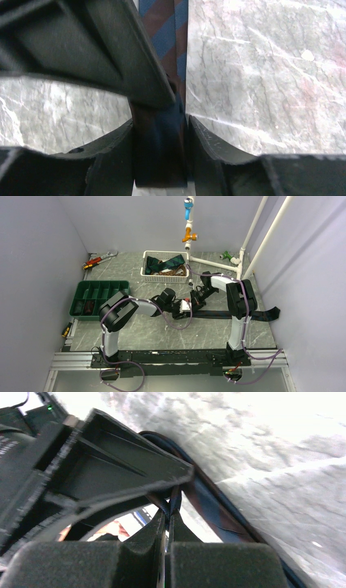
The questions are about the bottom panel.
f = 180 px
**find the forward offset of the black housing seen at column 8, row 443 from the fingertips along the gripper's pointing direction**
approx. 1.7 cm

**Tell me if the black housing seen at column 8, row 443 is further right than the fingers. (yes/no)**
no

